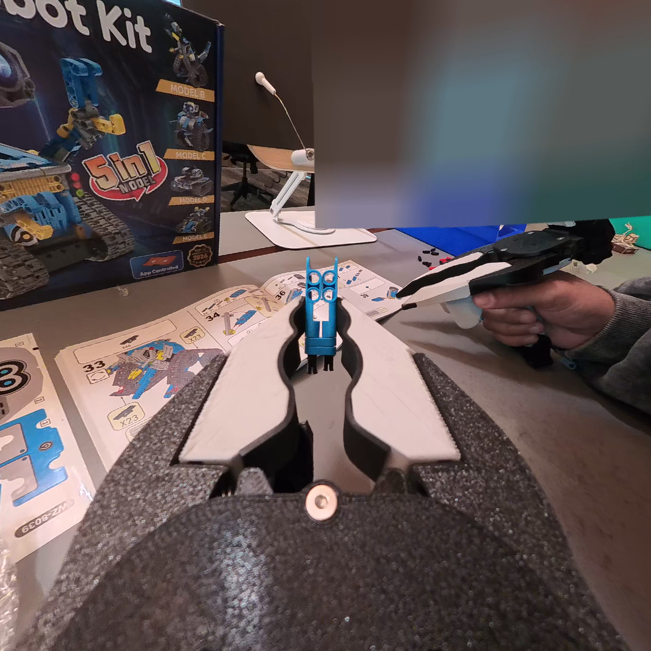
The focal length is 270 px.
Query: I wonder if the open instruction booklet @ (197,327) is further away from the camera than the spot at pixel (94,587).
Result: yes
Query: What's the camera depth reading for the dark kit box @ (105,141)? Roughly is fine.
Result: 21 centimeters
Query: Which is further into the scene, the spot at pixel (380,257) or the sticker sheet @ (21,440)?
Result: the spot at pixel (380,257)
